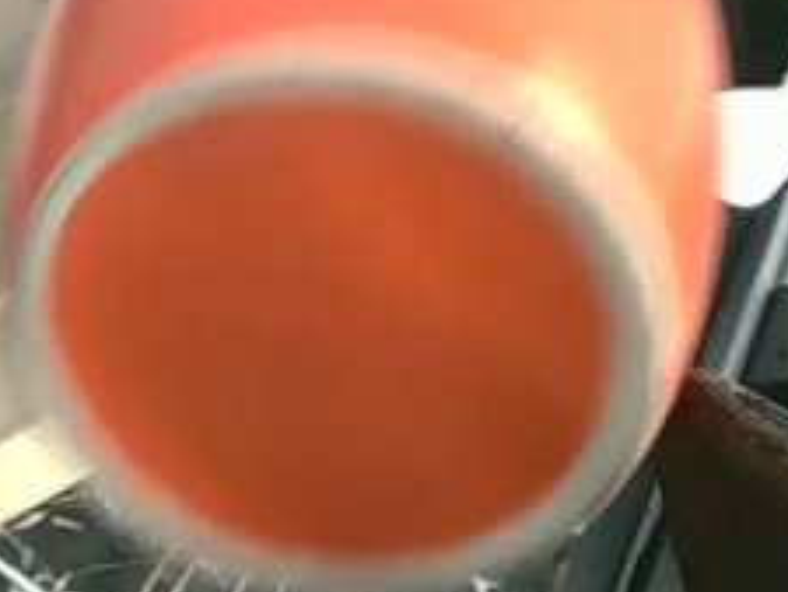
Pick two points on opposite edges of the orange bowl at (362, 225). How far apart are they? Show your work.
Physical span: about 6.2 cm
Edge pixels: (24, 130), (717, 146)
Apparent span = sqrt((717 - 24)^2 + (146 - 130)^2) = 693 px
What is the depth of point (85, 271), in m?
0.115
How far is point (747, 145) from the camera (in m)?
0.746
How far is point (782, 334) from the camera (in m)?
0.755
